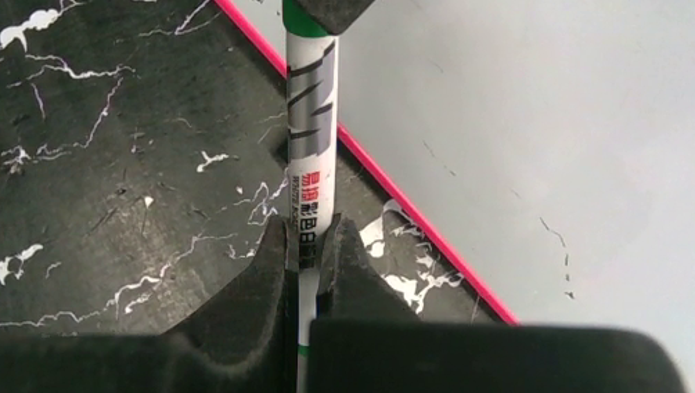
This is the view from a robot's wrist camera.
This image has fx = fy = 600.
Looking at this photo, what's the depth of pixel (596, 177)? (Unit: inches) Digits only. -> 8.4
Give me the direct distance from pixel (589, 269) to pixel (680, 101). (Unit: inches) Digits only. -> 3.3
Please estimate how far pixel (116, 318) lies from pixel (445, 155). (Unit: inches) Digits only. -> 6.7
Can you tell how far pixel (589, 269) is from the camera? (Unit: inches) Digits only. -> 9.5
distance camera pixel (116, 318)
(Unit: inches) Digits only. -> 11.2
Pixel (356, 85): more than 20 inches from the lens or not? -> nope
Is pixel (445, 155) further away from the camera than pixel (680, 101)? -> yep
